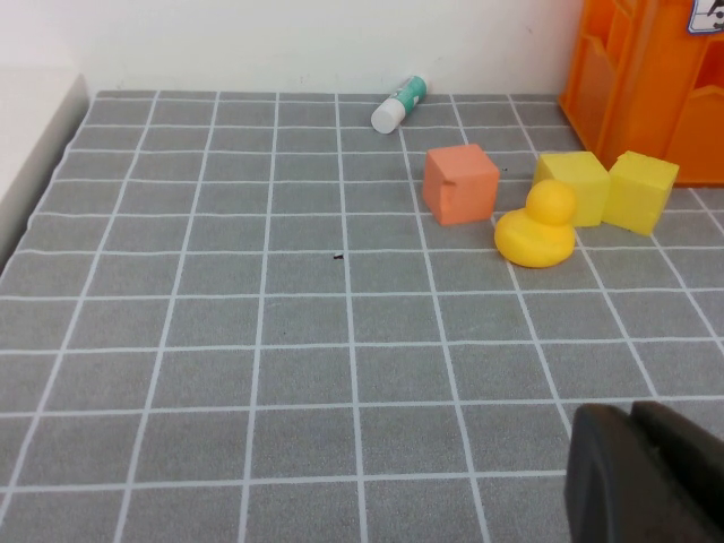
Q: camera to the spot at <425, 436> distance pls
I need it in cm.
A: 31.3
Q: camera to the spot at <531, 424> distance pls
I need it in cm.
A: 31.9
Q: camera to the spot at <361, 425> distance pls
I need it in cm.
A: 31.6
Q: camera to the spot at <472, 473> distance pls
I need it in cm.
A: 29.8
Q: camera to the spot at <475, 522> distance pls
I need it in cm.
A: 28.1
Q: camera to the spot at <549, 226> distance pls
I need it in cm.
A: 39.7
